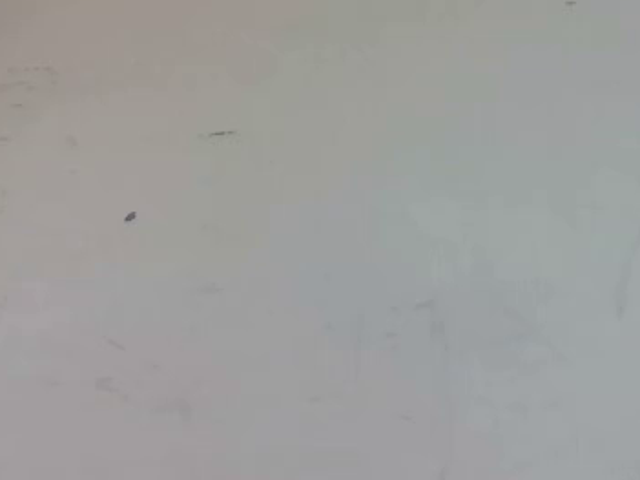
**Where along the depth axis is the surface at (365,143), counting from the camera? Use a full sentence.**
The camera sees the surface at (365,143) at a depth of 359 millimeters.

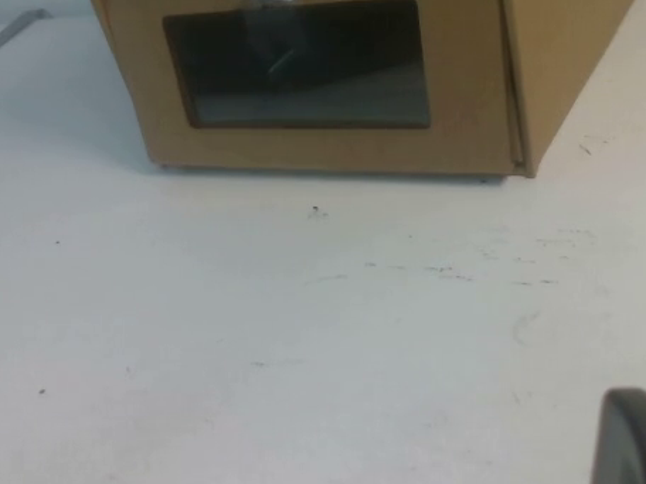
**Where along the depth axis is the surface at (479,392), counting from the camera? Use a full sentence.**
The camera sees the surface at (479,392) at a depth of 358 millimeters.

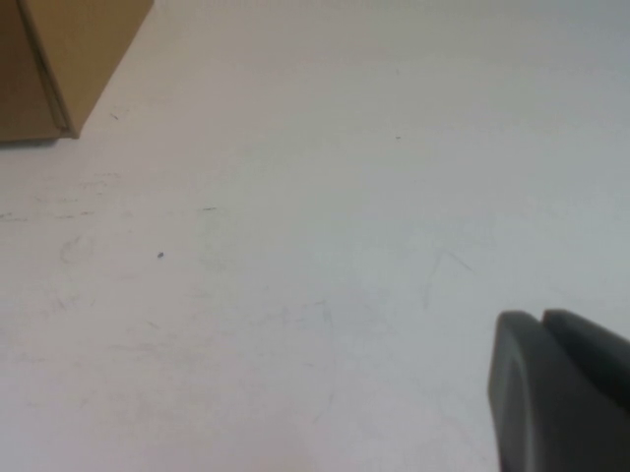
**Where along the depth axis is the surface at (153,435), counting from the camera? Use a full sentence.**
The camera sees the surface at (153,435) at a depth of 252 millimeters.

